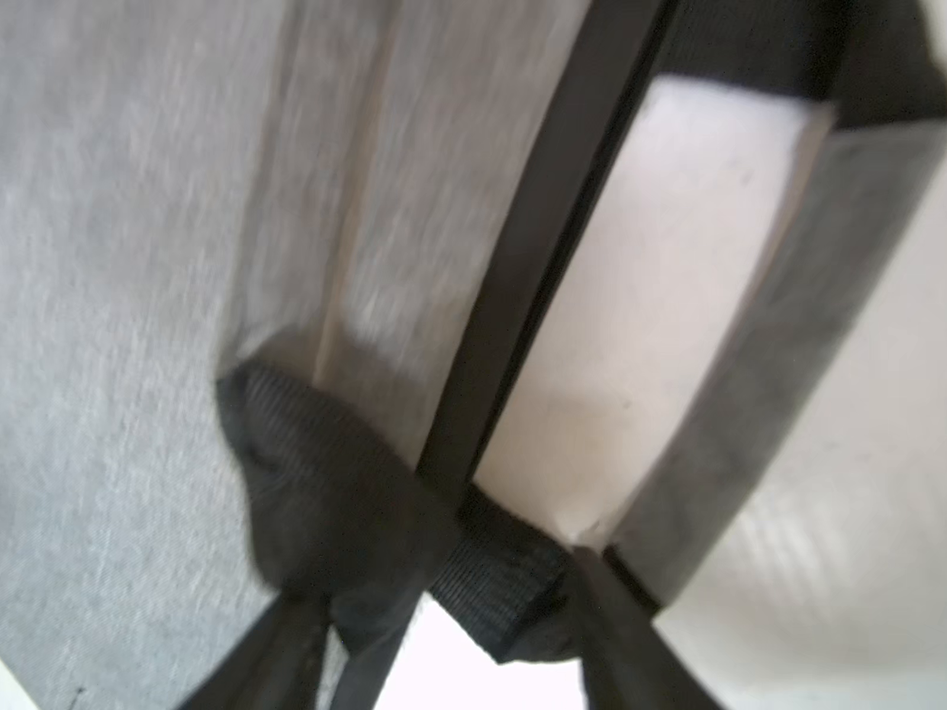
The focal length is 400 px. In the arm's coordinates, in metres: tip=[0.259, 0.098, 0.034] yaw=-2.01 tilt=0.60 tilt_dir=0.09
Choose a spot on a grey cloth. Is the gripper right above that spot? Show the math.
Grey cloth: at (154, 183)
Where the gripper would land: (453, 552)
Error right in the image ≈ -0.066 m
Error up in the image ≈ 0.089 m
Image right, in the arm's axes = (cos(yaw), sin(yaw)) = (cos(-2.01), sin(-2.01)) = (-0.425, -0.905)
Image up, in the arm's axes = (-sin(yaw), cos(yaw)) = (0.905, -0.425)
Move = error right * image right + error up * image up = -0.066 * (-0.425, -0.905) + 0.089 * (0.905, -0.425) = (0.109, 0.022) m
New position = tip + move = (0.259, 0.098) + (0.109, 0.022) = (0.368, 0.120) m
Distance to move = sqrt(0.109^2 + 0.022^2) = 0.111 m
Lined up (within 0.02 m)? 0.111 >= 0.02, so no
